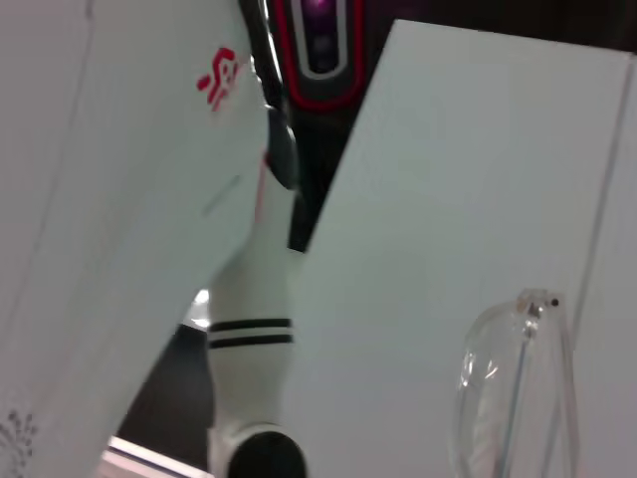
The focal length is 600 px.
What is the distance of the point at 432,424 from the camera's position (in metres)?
0.78

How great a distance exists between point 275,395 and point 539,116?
69.6 cm

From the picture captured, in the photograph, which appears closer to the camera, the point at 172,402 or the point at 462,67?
the point at 462,67

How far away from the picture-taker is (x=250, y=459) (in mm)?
403

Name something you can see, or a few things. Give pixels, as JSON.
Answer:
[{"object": "lens", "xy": [514, 394]}]

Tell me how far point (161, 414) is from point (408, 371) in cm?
365.7

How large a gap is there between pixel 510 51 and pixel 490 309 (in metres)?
0.46

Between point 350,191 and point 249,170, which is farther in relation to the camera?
point 350,191

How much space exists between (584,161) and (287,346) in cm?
64.8

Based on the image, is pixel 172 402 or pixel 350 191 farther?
pixel 172 402

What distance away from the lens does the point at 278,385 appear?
0.46 metres

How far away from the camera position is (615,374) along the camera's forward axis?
78.2 cm

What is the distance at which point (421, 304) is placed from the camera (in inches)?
33.22

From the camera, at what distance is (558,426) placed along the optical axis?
0.77 metres

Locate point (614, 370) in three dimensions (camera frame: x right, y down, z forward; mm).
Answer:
(373, 168, 784)

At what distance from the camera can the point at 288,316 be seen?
47.6 centimetres

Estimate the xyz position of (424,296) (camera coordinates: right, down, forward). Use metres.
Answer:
(0.140, 0.078, 0.848)

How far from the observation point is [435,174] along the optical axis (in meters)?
0.93
